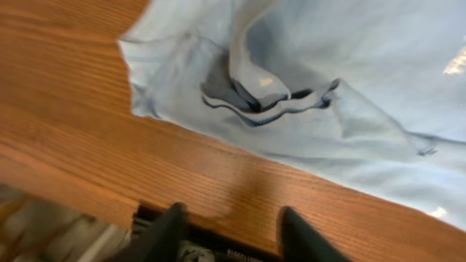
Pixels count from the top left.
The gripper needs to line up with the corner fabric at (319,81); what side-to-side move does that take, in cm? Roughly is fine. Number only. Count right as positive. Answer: +7
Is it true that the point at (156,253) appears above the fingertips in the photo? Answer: no
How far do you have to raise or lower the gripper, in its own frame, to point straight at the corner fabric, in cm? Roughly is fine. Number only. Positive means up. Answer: +2
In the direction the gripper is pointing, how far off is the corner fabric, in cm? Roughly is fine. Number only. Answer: 13
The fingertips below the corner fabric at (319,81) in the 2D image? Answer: yes
